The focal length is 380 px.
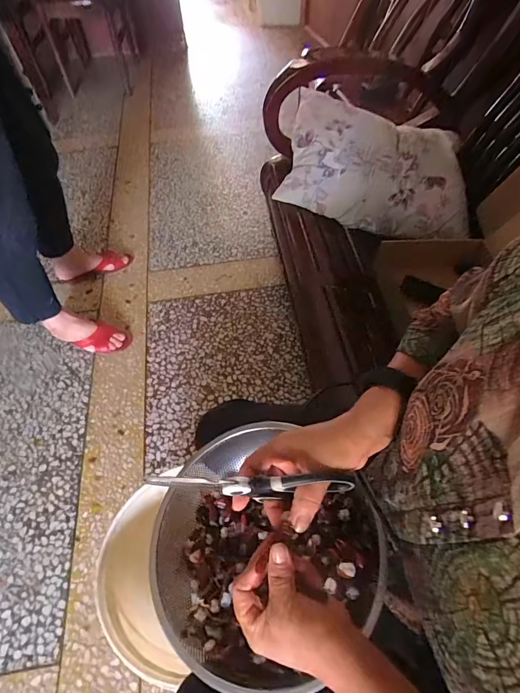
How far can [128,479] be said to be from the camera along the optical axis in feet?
3.08

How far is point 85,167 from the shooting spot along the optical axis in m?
1.72

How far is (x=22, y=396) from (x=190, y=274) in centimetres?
65.2

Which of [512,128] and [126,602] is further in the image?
[512,128]

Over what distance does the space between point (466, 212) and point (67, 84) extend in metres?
2.04

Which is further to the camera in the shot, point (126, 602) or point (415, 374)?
point (126, 602)

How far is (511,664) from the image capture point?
200 mm

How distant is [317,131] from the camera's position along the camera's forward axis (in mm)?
1074

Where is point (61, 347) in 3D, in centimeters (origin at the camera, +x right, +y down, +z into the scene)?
(-61.0, 0.2, 117.2)

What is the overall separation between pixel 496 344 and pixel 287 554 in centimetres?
23.8

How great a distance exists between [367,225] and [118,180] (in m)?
1.20

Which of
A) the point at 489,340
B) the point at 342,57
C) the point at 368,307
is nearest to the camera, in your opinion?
the point at 489,340

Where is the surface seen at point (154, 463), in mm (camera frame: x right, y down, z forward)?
(-267, 296, 964)

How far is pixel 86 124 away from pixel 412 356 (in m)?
2.31

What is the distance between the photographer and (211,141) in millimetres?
2047

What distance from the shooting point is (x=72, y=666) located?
0.73 meters

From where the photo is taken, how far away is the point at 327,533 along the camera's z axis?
467mm

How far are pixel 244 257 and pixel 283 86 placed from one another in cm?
55.3

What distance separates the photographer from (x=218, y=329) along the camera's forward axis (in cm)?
121.2

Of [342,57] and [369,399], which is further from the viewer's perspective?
[342,57]

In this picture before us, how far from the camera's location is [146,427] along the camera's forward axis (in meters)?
1.02

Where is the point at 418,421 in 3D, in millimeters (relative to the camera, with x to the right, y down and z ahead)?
(126, 59, 303)

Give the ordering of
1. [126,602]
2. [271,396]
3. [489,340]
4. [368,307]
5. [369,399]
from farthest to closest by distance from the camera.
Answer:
[271,396] > [368,307] > [126,602] > [369,399] > [489,340]
